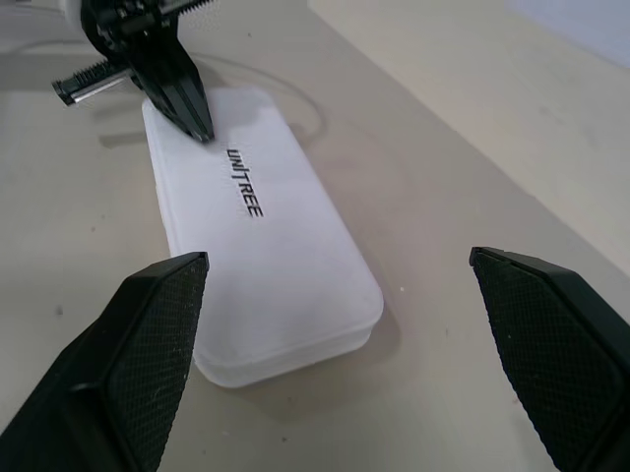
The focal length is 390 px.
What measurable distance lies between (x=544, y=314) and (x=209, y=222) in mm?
152

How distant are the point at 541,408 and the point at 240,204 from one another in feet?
0.523

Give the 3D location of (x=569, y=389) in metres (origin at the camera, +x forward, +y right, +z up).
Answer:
(0.065, 0.044, -0.026)

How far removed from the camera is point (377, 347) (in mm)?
178

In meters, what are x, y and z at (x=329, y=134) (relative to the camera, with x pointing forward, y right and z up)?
(0.288, 0.014, 0.076)

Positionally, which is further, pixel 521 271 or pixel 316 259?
pixel 316 259

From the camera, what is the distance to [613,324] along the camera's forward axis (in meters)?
0.063

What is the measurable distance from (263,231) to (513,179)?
0.220 m

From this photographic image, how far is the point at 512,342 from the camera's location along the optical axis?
8.2cm

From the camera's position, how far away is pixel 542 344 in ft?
0.237

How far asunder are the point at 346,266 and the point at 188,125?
124 millimetres

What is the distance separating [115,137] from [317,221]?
0.158 meters

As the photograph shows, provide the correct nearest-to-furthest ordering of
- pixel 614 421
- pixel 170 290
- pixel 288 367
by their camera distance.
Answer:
pixel 614 421
pixel 170 290
pixel 288 367

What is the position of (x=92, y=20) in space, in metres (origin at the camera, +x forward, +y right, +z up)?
(0.218, -0.124, 0.123)

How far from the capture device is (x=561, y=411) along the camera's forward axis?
0.067 meters

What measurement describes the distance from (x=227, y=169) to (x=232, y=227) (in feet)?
0.149

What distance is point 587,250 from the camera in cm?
26.1

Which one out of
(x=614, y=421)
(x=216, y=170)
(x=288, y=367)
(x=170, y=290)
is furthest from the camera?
(x=216, y=170)

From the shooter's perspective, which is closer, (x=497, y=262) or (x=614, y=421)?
(x=614, y=421)

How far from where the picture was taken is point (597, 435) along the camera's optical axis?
0.060 metres

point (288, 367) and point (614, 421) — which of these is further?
point (288, 367)

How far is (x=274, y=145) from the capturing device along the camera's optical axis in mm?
238

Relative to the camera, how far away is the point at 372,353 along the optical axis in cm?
17.6
